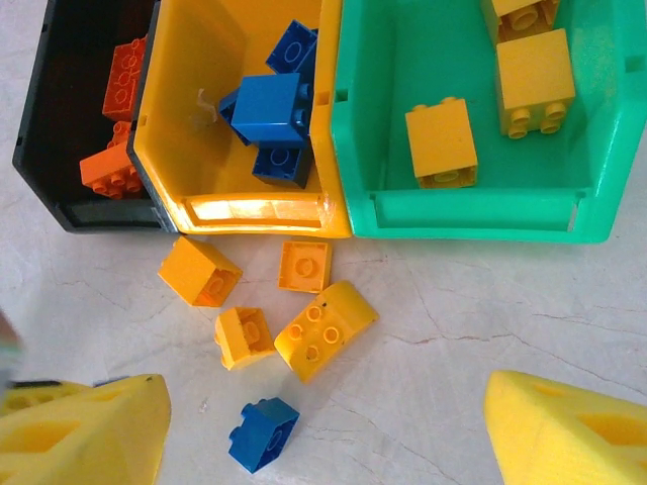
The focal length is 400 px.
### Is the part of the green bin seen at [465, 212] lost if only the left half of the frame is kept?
Yes.

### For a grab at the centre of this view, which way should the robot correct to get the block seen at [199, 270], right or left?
Left.

